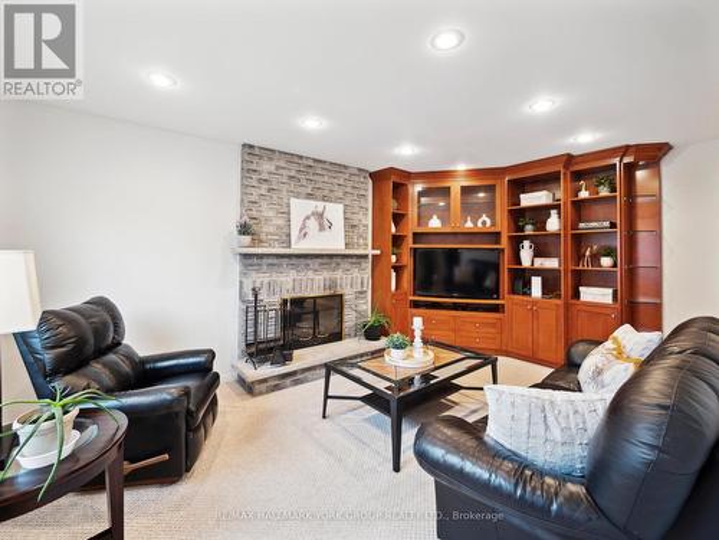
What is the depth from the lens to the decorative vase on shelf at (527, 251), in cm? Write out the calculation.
Edge pixels: (526, 239), (526, 266)
Real size across the line of sight ≈ 36.4 cm
Size in pixels = 266 - 239 = 27 px
Focal length ≈ 330 px
Depth = focal length · real size / size in pixels = 330 · 36.4 / 27 = 444.9 cm
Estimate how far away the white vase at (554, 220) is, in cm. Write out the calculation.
Edge pixels: (553, 209), (553, 232)
Real size across the line of sight ≈ 28.6 cm
Size in pixels = 232 - 209 = 23 px
Depth = focal length · real size / size in pixels = 330 · 28.6 / 23 = 410.3 cm
